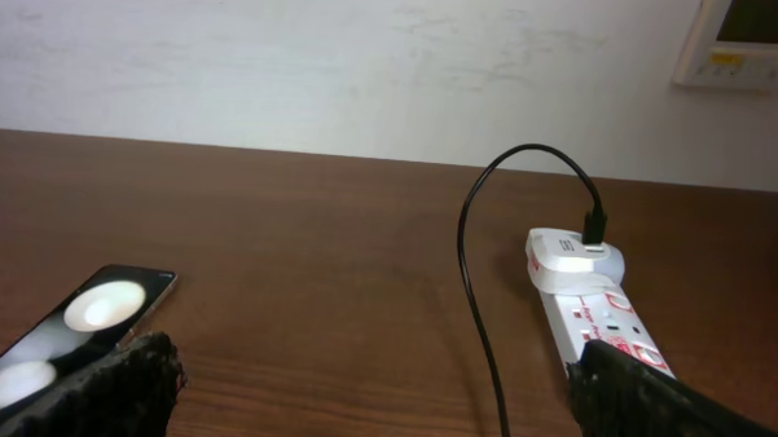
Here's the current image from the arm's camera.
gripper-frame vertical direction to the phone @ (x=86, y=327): down
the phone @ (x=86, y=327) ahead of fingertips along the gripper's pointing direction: 17 centimetres
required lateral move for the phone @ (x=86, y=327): left
